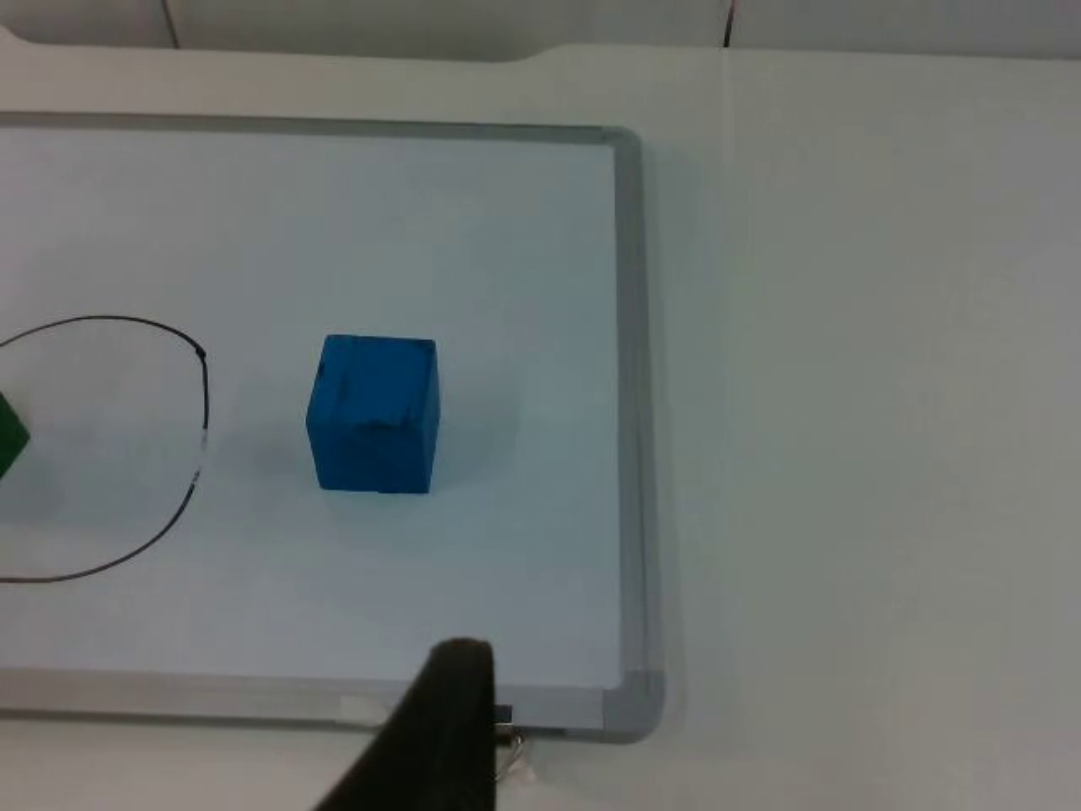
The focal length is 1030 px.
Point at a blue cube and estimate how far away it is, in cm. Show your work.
Location: (374, 409)
Edges: (368, 490), (377, 338)
Size in the image = √((377 − 368)² + (490 − 338)²) = 152 px
Actual size ≈ 6.8 cm
Distance = focal length × actual size ÷ size in the image = 1030 × 6.8 ÷ 152 = 46.1 cm
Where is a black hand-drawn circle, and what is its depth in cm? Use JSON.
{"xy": [129, 320], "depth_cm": 53.4}
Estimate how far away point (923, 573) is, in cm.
44.4
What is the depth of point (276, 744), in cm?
39.6
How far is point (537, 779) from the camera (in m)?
0.387
